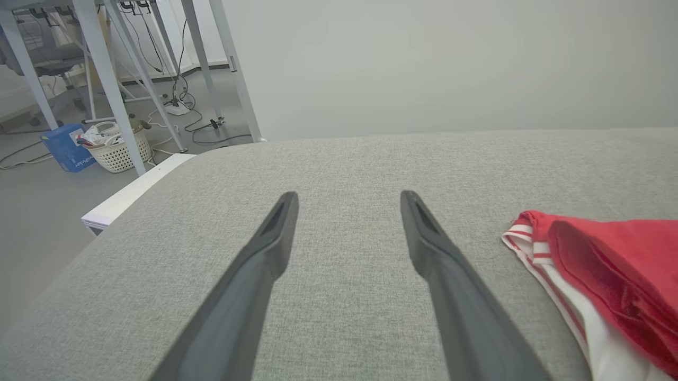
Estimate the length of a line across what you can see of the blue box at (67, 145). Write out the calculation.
Actual span ≈ 22.8 cm
Edges: (60, 127), (77, 171)
Span in pixels = sqrt((77 - 60)^2 + (171 - 127)^2) = 47 px
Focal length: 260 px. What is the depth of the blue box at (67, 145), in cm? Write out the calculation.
Distance from the camera = focal length * actual span / span in pixels = 260 * 22.8 / 47 = 126.1 cm
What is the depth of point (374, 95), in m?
0.599
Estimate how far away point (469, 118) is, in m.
0.595
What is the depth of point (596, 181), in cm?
25.7
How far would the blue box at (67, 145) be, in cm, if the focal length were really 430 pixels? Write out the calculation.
Distance from the camera = focal length * actual span / span in pixels = 430 * 22.8 / 47 = 208.6 cm
